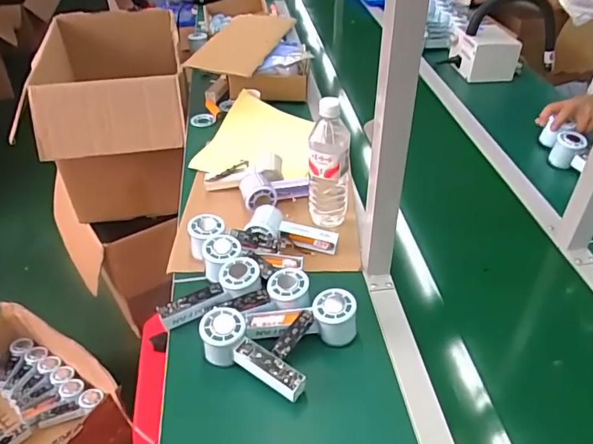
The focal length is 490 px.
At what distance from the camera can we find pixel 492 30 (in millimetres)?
1334

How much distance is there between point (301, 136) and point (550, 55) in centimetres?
79.8

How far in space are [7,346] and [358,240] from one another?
1.052 meters

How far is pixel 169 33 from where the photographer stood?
128.9 centimetres

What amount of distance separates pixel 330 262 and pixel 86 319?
130.1 centimetres

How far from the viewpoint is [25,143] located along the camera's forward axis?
2.167 metres

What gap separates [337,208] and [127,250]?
2.411 ft

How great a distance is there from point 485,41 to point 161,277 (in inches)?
42.94

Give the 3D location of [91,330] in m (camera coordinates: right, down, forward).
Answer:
(-0.723, 0.384, 1.757)

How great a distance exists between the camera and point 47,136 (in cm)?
111.5

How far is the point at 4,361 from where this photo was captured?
130.2 centimetres

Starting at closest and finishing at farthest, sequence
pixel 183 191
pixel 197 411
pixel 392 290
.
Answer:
pixel 197 411, pixel 392 290, pixel 183 191

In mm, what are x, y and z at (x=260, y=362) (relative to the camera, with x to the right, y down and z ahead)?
(-44, 176, 612)

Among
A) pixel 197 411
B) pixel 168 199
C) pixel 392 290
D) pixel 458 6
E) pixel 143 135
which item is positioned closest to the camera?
pixel 197 411

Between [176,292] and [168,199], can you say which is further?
[168,199]

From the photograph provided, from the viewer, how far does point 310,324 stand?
648 millimetres

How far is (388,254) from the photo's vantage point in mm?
754

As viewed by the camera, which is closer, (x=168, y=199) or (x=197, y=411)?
(x=197, y=411)

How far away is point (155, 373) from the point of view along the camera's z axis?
88.6cm

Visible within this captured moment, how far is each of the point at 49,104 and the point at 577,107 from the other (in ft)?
3.810

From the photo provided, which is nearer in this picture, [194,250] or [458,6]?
[194,250]

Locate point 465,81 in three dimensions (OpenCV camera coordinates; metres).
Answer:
(0.477, -0.399, 1.372)

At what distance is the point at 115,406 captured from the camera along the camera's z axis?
1.094 metres
